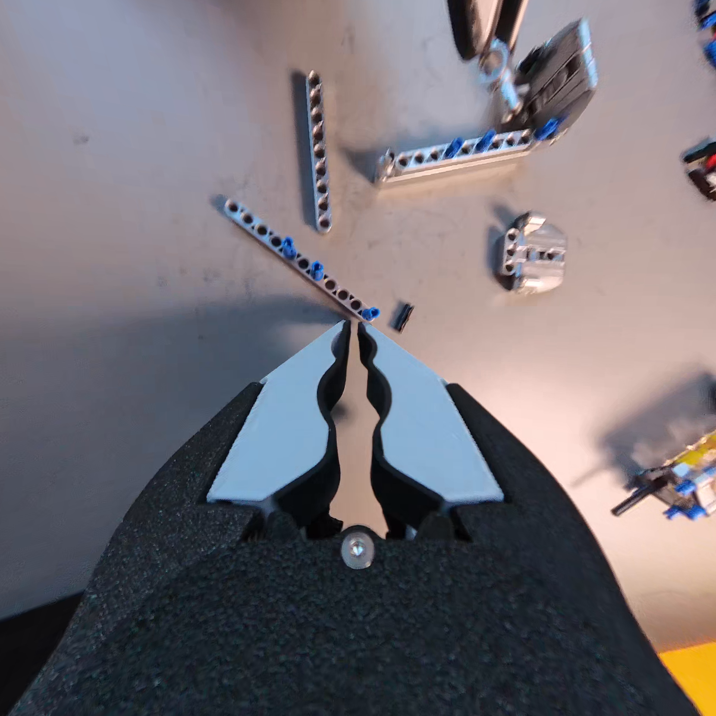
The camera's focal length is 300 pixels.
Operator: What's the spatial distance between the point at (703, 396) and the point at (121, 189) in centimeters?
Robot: I get 35.5 cm.
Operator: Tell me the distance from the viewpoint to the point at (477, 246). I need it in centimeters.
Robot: Somewhere near 16.6 cm.
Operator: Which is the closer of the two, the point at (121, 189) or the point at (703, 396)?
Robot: The point at (121, 189) is in front.
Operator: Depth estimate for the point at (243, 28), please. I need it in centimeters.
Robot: Estimated at 14.0 cm.
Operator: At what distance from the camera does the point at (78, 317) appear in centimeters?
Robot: It's roughly 13.9 cm from the lens.
